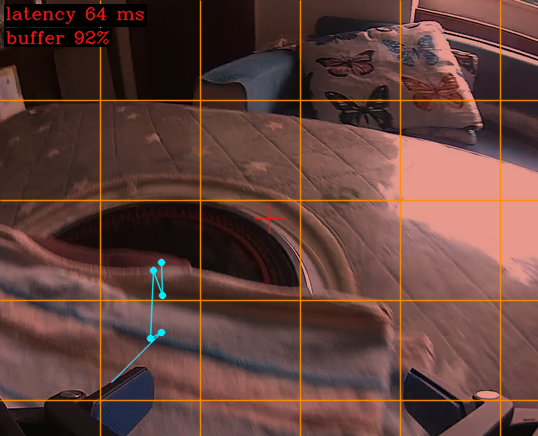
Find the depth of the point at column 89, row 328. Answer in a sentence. The distance between the lens and the point at column 89, row 328 is 0.201 m.
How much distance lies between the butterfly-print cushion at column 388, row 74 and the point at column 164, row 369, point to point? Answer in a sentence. Taking depth into account, the butterfly-print cushion at column 388, row 74 and the point at column 164, row 369 are 1.343 m apart.
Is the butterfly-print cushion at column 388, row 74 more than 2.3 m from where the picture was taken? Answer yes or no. No
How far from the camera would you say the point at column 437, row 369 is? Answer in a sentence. The point at column 437, row 369 appears at a camera distance of 0.180 m.
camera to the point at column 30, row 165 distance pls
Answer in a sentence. The point at column 30, row 165 appears at a camera distance of 0.423 m.
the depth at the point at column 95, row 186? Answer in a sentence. The distance from the camera to the point at column 95, row 186 comes out to 0.354 m.
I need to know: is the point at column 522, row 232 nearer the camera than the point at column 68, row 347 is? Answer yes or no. No
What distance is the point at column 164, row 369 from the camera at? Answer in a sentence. The point at column 164, row 369 is at a depth of 0.182 m.
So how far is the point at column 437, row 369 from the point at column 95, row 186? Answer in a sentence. Between the point at column 437, row 369 and the point at column 95, row 186, the distance is 0.331 m.
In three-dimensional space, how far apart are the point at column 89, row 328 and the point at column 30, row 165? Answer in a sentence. distance from the point at column 89, row 328 to the point at column 30, row 165 is roughly 0.326 m
